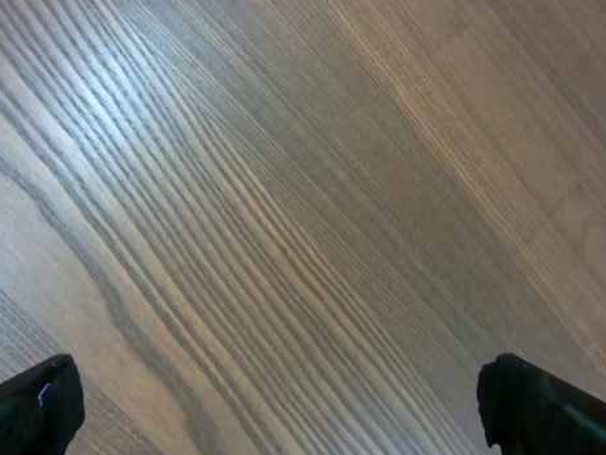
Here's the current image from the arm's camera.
Q: What's the depth to the spot at pixel 146,299?
A. 0.141 metres
B. 0.244 metres
A: B.
Q: Work out how far the spot at pixel 55,232 is from the camera's viewpoint.
A. 0.232 metres
B. 0.348 metres
A: A.
Q: From the spot at pixel 55,232, how far is the spot at pixel 516,200?
A. 0.330 metres
B. 0.073 metres
C. 0.200 metres
D. 0.121 metres
A: A.
Q: Let me know the depth of the spot at pixel 289,320.
A. 0.271 metres
B. 0.180 metres
C. 0.119 metres
A: A.
Q: Give me the difference in range between the spot at pixel 553,133 and the spot at pixel 108,88, the first being farther.
A. 0.115 metres
B. 0.080 metres
A: A.
Q: Ranking the spot at pixel 97,171 and the spot at pixel 516,200 by distance from the camera, which comes out farther?
A. the spot at pixel 97,171
B. the spot at pixel 516,200
A: B.
